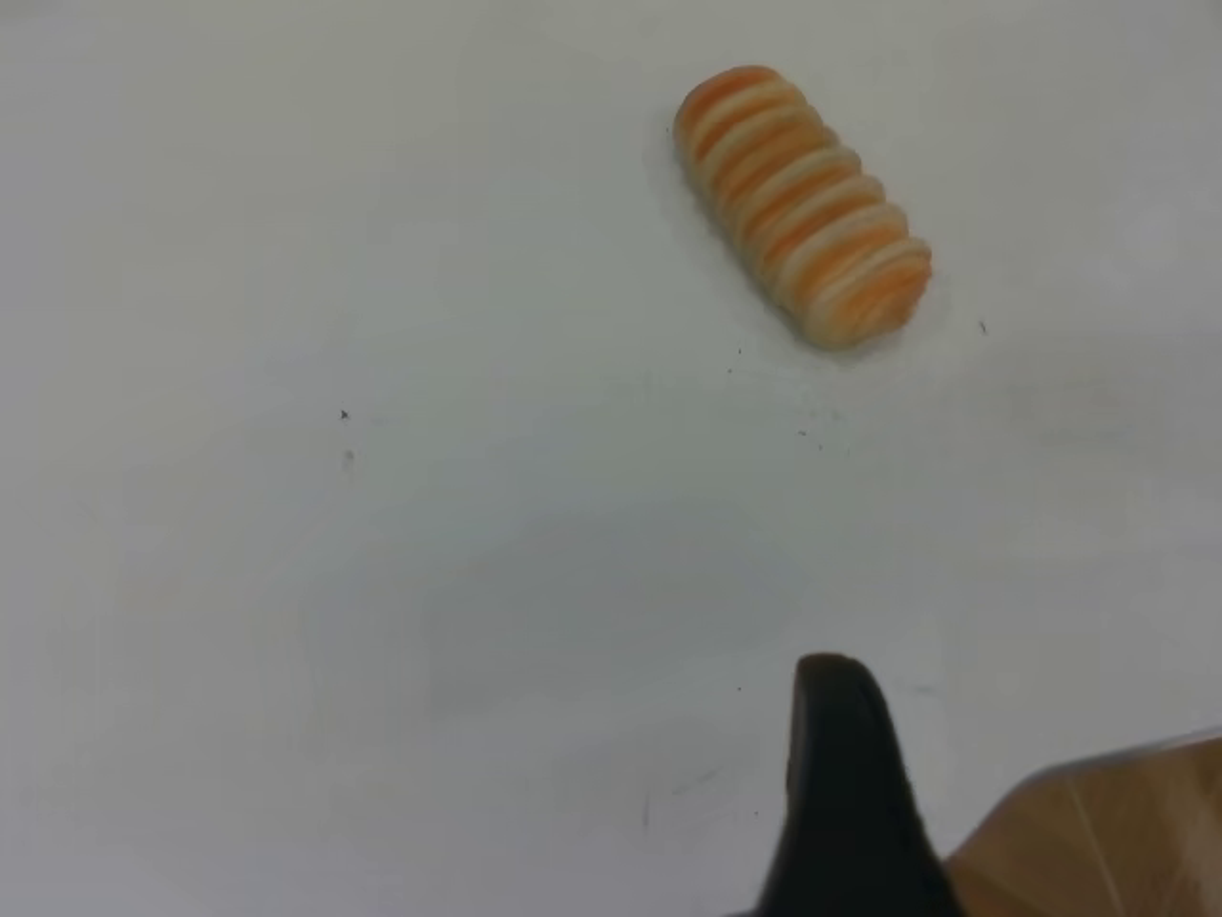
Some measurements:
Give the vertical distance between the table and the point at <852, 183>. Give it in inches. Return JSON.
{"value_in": 1.5}
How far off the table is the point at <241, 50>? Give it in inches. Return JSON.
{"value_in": 0.0}
